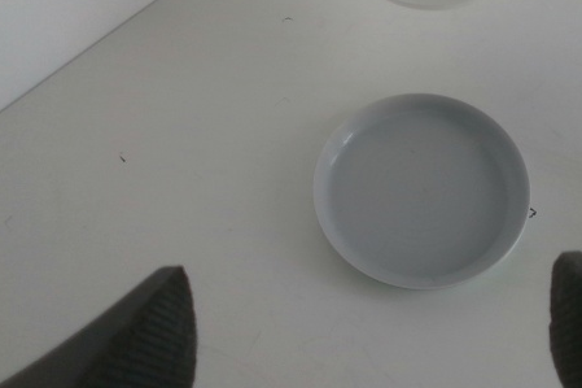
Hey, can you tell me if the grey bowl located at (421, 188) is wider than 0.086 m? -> Yep.
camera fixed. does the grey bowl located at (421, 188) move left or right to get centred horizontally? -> Left.
